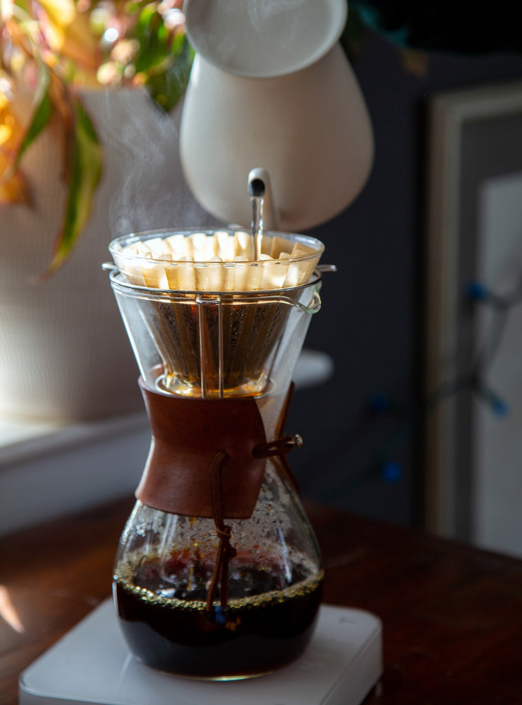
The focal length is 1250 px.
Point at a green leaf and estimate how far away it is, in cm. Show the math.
Location: (78, 187)
Edges: (53, 273), (78, 100)
Span in pixels = √((78 - 53)² + (273 - 100)²) = 175 px
Real span ≈ 12.7 cm
Distance from the camera = focal length · real span / span in pixels = 1250 · 12.7 / 175 = 90.7 cm
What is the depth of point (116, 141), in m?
0.927
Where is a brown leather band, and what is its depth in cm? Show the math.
Location: (198, 452)
Edges: (140, 378), (239, 518)
Span in pixels = √((239 - 140)² + (518 - 378)²) = 171 px
Real span ≈ 9.0 cm
Distance from the camera = focal length · real span / span in pixels = 1250 · 9.0 / 171 = 65.8 cm
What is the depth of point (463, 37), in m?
0.835
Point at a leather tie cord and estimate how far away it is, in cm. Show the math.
Location: (222, 536)
Edges: (220, 450), (222, 608)
Span in pixels = √((222 - 220)² + (608 - 450)²) = 158 px
Real span ≈ 8.2 cm
Distance from the camera = focal length · real span / span in pixels = 1250 · 8.2 / 158 = 64.9 cm
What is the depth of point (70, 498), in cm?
103.8
